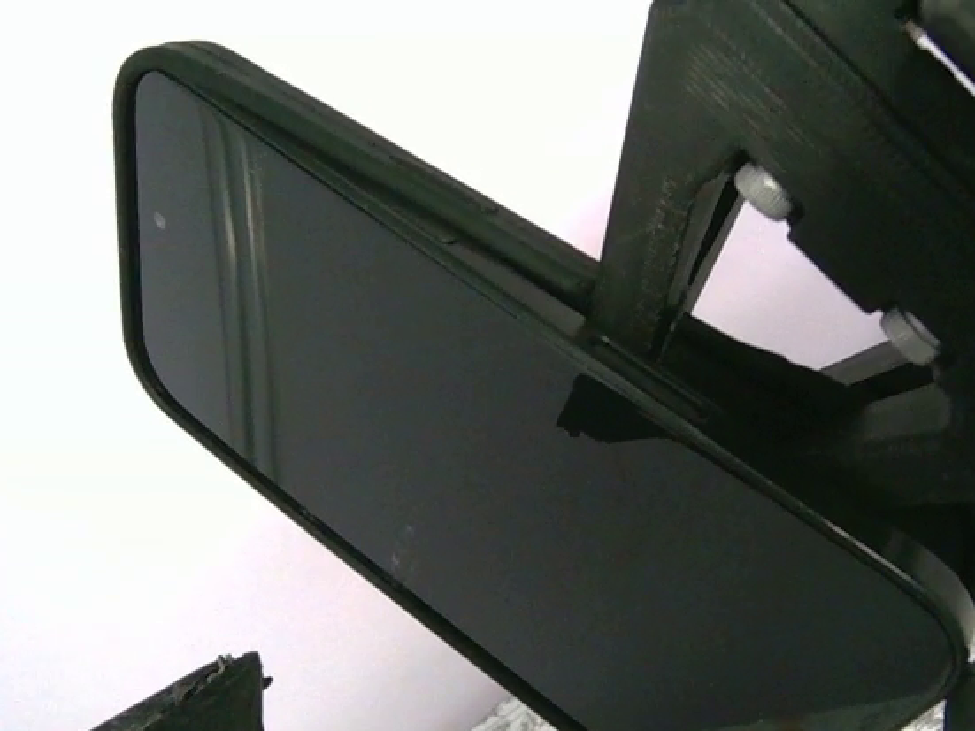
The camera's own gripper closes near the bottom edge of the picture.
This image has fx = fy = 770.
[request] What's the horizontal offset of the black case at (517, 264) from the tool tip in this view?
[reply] Left 0.5 in.
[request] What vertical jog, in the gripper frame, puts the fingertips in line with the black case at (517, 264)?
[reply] Up 1.9 in.
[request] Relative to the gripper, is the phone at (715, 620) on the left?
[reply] No.
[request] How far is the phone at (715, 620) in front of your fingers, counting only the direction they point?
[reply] About 0.5 in.
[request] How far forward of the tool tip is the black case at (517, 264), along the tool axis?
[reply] About 1.1 in.
